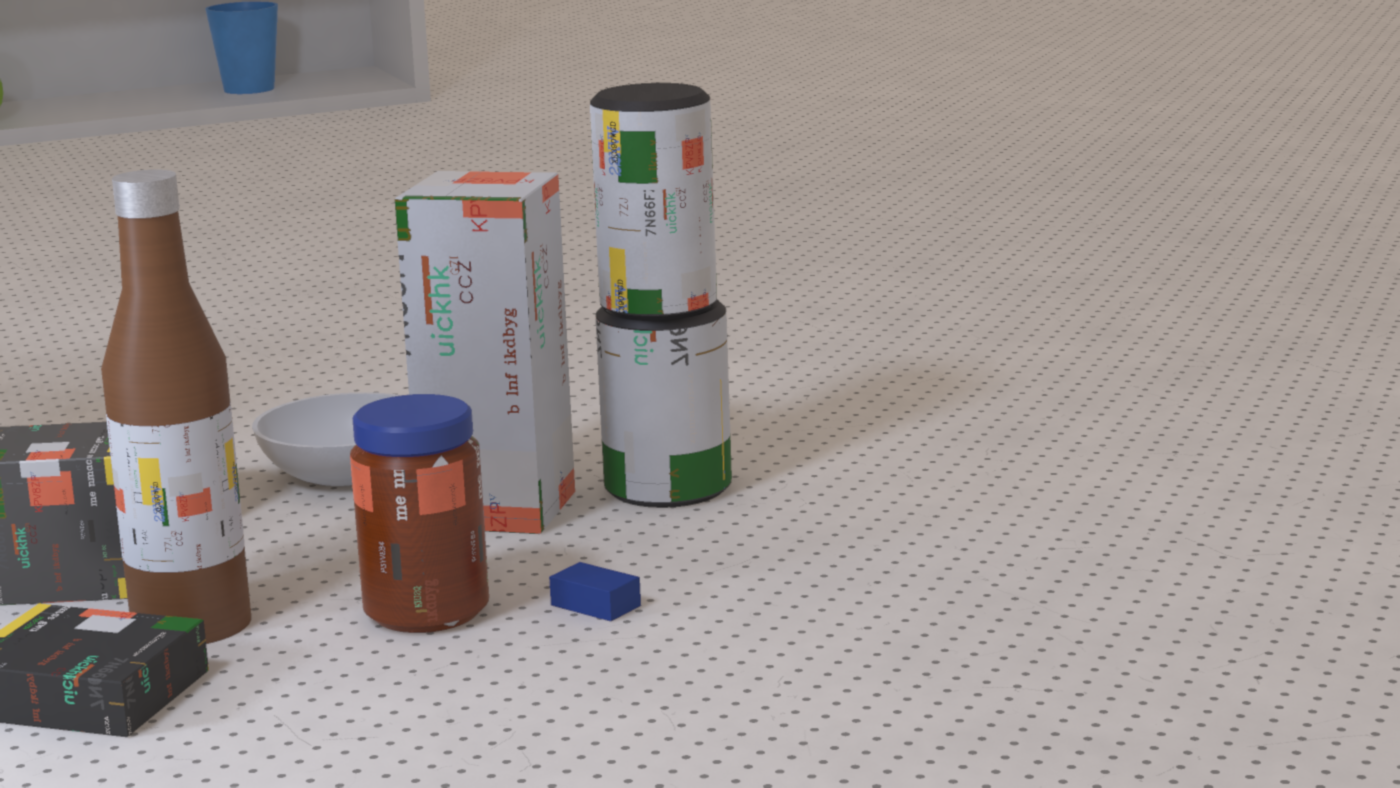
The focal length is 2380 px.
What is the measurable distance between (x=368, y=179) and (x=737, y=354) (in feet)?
2.33

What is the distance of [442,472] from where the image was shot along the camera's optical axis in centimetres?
115.6

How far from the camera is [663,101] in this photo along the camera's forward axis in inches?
50.15

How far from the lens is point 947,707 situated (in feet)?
3.54

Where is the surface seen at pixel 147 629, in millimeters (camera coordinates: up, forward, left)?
(-112, 1127, 262)

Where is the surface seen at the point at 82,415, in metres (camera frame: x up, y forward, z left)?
(-0.014, 1.550, 0.403)

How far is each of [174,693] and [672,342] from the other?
347 mm

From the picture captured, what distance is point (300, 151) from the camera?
7.783 ft

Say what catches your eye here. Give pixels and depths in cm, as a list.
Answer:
- jar (419, 513): 115.7 cm
- block (595, 591): 118.8 cm

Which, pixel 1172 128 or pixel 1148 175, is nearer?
pixel 1148 175

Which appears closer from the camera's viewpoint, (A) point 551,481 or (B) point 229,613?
(B) point 229,613

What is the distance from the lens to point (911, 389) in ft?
5.06

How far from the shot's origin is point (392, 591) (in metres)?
1.17

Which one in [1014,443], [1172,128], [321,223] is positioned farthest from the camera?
[1172,128]

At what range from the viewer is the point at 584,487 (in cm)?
138.1

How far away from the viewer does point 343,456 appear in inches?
53.71

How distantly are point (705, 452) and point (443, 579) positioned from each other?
0.22 m

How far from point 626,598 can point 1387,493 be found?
442mm
